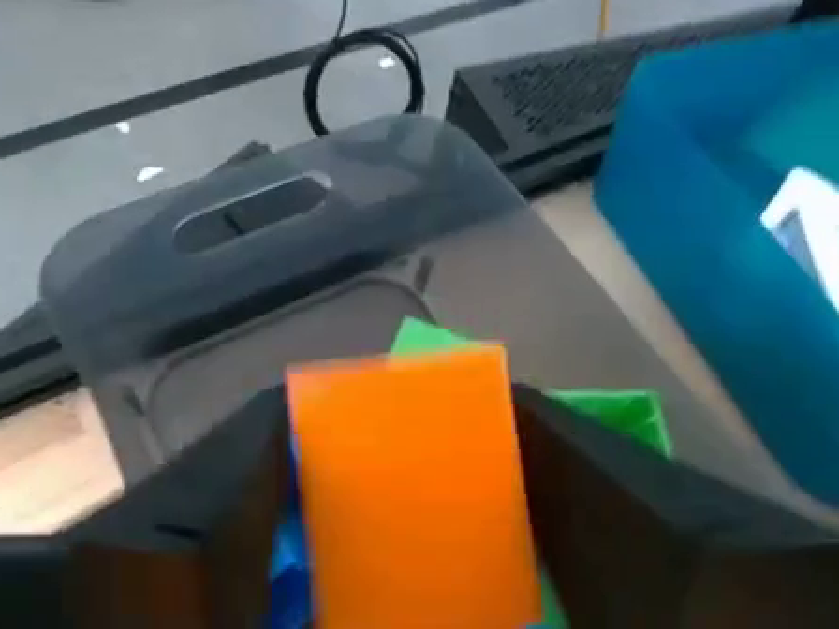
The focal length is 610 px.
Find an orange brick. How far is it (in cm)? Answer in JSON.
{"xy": [401, 461], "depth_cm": 8.3}
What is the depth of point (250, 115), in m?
1.557
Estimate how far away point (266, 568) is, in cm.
8.5
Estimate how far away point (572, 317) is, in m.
0.257
